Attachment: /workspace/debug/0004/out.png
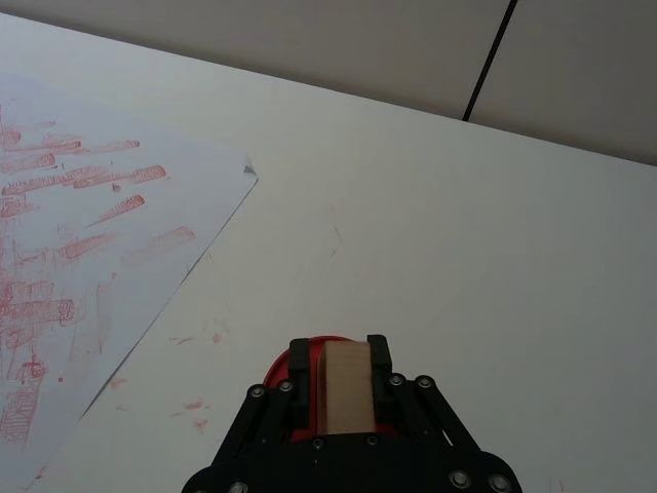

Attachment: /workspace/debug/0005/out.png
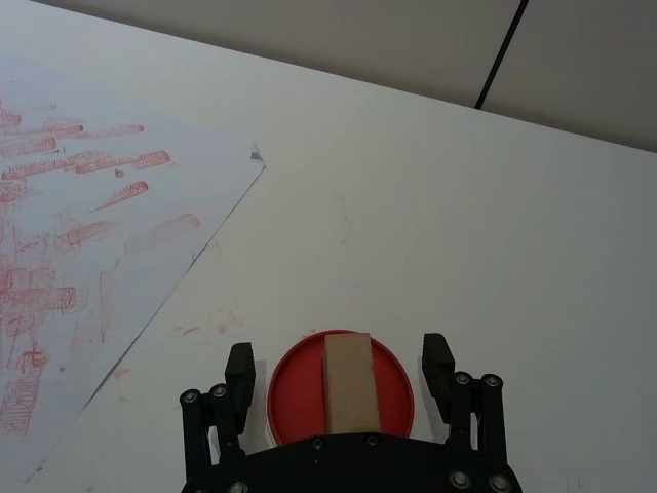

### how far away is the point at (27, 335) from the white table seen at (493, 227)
26 centimeters

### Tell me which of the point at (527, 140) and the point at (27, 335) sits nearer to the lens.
the point at (27, 335)

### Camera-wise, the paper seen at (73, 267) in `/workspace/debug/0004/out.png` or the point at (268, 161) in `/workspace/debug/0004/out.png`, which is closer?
the paper seen at (73, 267) in `/workspace/debug/0004/out.png`

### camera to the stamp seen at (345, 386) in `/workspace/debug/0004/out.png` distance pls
14 centimeters

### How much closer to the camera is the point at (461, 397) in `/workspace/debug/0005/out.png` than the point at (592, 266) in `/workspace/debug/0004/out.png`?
11 centimeters

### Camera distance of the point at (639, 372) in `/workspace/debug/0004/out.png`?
22 centimeters

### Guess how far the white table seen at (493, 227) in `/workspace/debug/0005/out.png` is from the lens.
26 centimeters

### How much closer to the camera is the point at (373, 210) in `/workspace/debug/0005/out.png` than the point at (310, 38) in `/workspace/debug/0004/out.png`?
8 centimeters

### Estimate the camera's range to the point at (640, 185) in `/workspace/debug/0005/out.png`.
29 centimeters

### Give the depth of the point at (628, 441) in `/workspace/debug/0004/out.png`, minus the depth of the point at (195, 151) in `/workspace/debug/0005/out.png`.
-7 centimeters

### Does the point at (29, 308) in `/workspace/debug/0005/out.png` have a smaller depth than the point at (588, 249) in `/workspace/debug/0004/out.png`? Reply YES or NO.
YES

